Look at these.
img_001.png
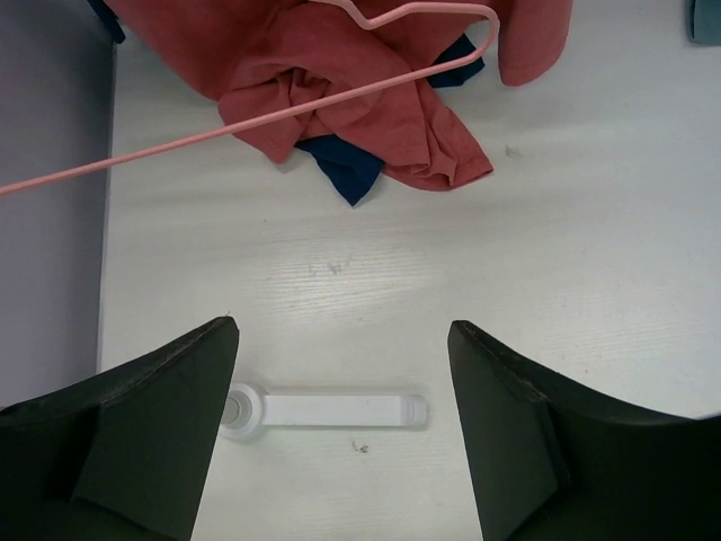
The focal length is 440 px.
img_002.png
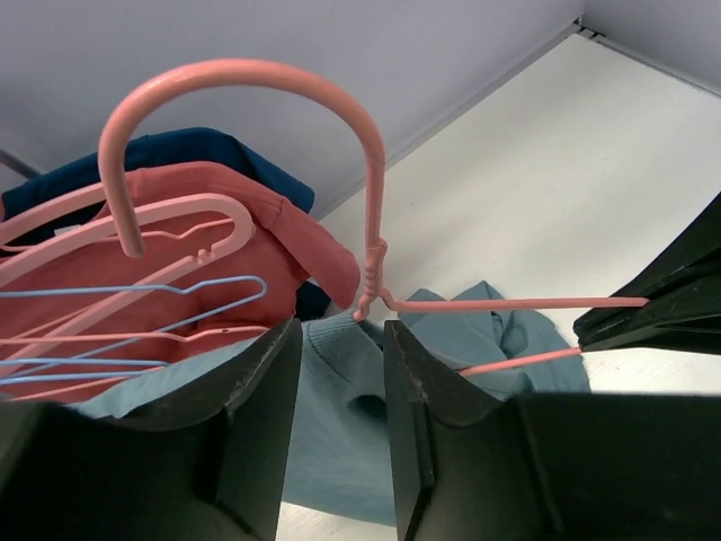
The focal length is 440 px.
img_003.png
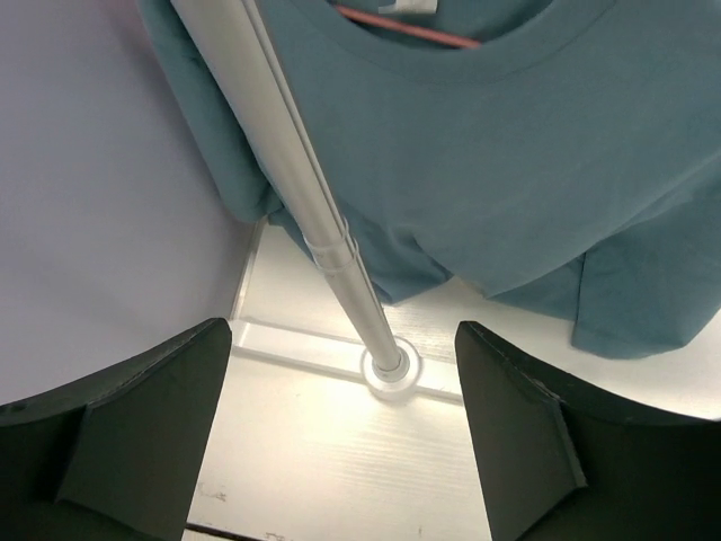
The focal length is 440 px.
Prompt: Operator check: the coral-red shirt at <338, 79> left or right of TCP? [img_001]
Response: Left for the coral-red shirt at <338, 79>.

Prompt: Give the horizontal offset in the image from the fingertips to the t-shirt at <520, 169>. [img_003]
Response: Roughly 0.113 meters to the right.

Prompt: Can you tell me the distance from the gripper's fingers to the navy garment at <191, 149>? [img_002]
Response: It measures 0.339 meters.

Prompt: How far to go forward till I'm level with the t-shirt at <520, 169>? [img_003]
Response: Close to 0.159 meters.

